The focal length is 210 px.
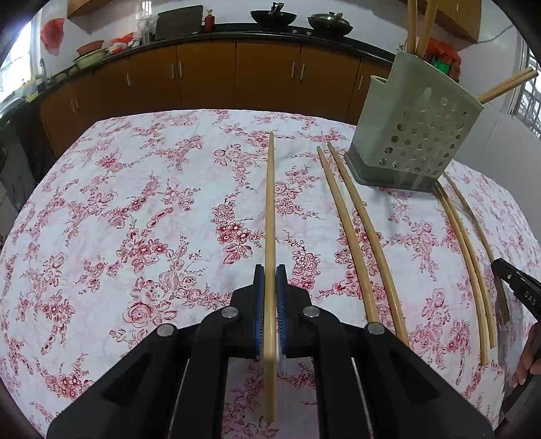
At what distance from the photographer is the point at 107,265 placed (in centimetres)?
11.6

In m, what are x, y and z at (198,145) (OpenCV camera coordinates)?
(-0.080, -0.083, 0.215)

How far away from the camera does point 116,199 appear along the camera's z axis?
155 millimetres

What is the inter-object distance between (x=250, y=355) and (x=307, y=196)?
5.56 inches

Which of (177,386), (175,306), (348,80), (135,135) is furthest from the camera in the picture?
(348,80)

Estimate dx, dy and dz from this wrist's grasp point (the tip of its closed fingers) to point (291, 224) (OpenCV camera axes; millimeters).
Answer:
(17, -31, 27)

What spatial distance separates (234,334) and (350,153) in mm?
216

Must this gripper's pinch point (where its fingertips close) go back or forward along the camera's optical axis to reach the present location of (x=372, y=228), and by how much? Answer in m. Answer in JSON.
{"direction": "forward", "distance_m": 0.027}

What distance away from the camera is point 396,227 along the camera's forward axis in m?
0.167

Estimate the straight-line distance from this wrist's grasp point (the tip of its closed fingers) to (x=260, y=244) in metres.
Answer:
0.023

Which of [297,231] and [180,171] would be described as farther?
[180,171]

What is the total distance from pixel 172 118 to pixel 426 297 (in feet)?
1.217

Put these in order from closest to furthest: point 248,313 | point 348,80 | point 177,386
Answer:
1. point 177,386
2. point 248,313
3. point 348,80

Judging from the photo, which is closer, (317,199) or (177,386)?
(177,386)

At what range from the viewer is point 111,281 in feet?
0.359

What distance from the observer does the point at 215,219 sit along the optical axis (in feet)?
0.502

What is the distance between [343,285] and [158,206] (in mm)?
153

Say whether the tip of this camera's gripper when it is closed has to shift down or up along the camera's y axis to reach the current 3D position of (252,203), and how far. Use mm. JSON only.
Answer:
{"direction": "up", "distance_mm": 48}

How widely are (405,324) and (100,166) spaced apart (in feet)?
1.103

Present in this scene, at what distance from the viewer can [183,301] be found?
112 mm

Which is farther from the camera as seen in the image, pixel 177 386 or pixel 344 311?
pixel 344 311

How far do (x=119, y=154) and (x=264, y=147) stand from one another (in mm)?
181

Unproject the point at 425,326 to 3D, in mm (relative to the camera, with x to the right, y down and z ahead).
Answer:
(116, 80, 108)

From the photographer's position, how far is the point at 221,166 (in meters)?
0.194

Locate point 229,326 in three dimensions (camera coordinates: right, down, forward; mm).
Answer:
(-15, 40, 69)

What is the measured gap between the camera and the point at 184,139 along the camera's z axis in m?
0.223

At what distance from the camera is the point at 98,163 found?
0.612ft
